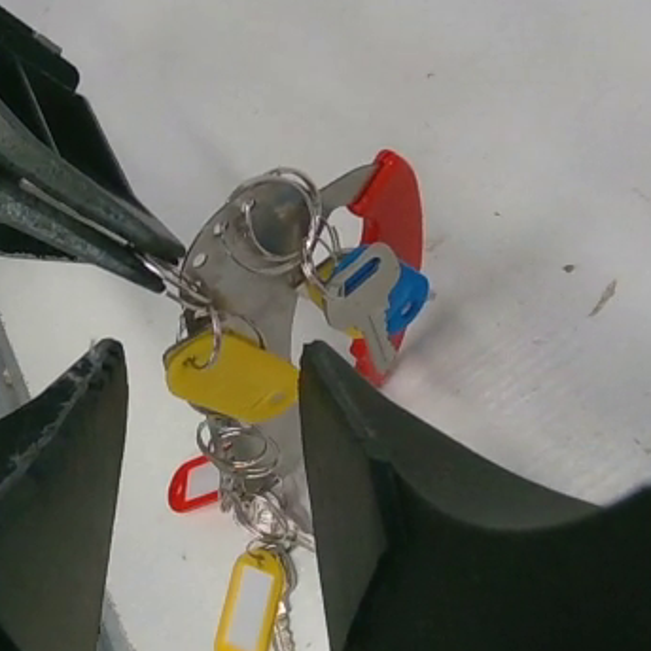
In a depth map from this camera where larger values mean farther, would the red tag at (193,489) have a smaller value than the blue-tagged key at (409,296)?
No.

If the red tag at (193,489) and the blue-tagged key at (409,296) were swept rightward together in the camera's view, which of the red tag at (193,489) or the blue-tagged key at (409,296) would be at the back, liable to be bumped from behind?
The red tag.

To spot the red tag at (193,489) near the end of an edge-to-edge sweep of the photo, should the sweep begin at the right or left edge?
Right.

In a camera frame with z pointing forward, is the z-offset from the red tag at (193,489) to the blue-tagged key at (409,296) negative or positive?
Negative.

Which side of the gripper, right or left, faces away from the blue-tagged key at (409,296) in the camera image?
Left.

